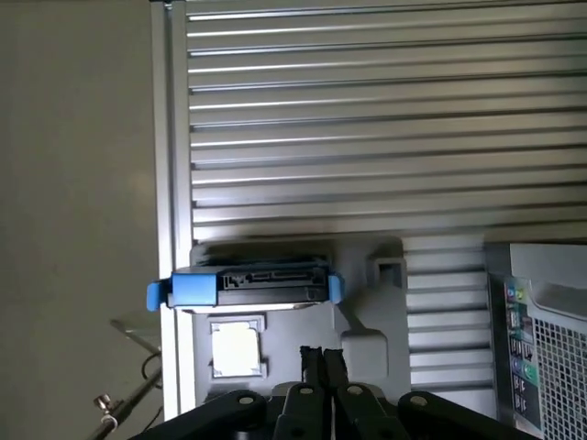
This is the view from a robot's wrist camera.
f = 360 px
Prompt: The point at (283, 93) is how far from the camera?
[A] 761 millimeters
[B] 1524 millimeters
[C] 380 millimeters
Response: C

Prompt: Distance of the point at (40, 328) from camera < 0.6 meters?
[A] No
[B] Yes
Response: A

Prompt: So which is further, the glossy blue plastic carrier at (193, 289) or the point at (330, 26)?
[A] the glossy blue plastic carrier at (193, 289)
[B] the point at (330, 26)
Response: B

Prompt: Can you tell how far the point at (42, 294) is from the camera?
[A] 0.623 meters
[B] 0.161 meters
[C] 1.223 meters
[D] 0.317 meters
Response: C

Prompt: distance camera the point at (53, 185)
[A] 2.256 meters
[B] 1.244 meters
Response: B

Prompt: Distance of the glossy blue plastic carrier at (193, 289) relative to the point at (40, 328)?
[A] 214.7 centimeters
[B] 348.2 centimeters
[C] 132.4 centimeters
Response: C

